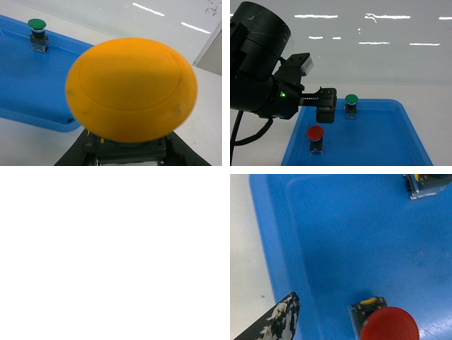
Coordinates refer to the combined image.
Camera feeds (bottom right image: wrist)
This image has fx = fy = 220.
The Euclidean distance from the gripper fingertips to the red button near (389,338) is 5 cm.
